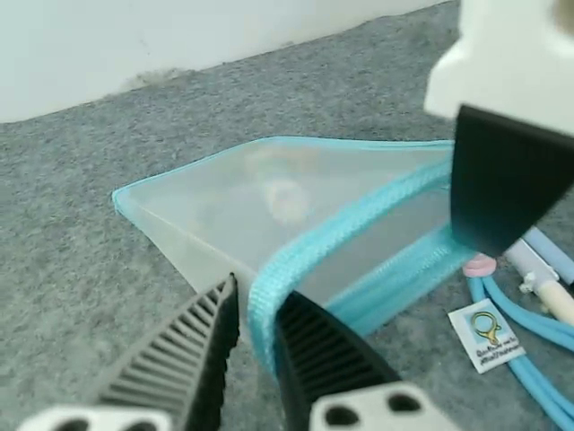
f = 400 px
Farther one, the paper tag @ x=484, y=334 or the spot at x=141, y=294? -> Looks like the spot at x=141, y=294.
